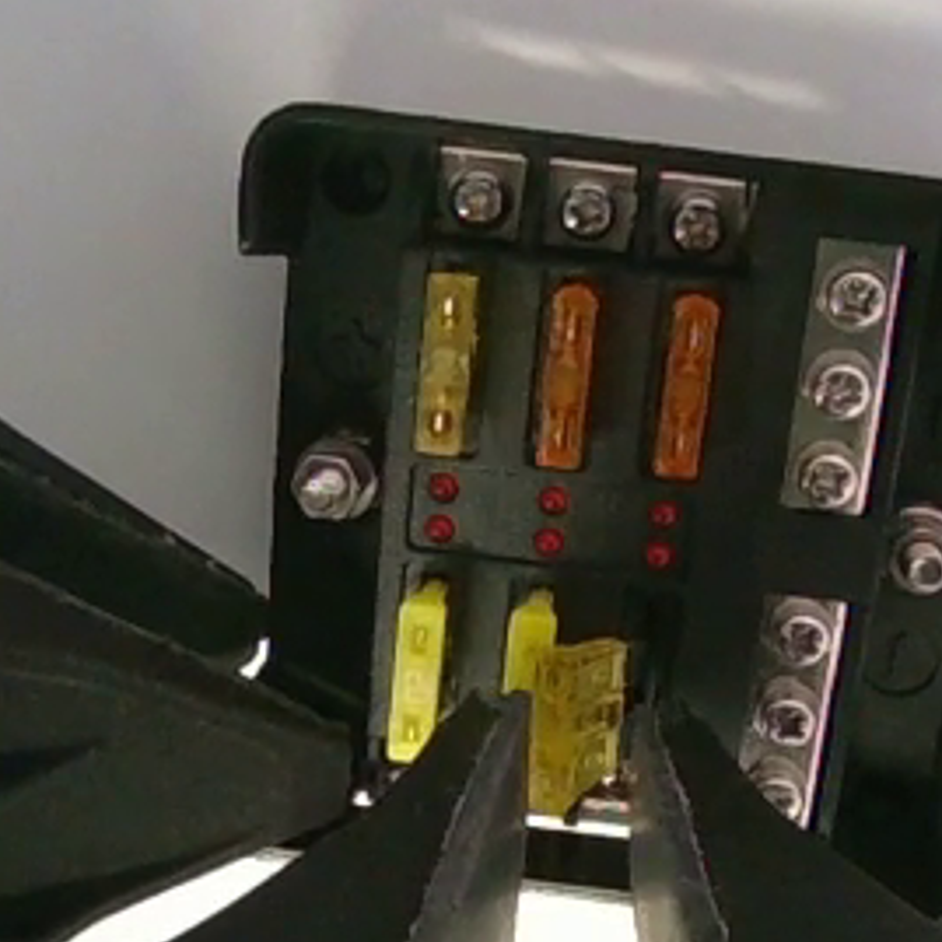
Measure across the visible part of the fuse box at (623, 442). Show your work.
Physical span ≈ 7.5 cm
Edge pixels: (544, 813), (685, 153)
Span in the image = √((685 - 544)² + (813 - 153)²) = 675 px
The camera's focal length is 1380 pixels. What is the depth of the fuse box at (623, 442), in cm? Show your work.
Distance from the camera = focal length · physical span / span in the image = 1380 · 7.5 / 675 = 15.3 cm
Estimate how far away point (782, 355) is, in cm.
14.5
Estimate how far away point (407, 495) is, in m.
0.152
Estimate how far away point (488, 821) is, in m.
0.116
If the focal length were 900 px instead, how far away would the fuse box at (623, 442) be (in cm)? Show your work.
Distance from the camera = focal length · physical span / span in the image = 900 · 7.5 / 675 = 10.0 cm
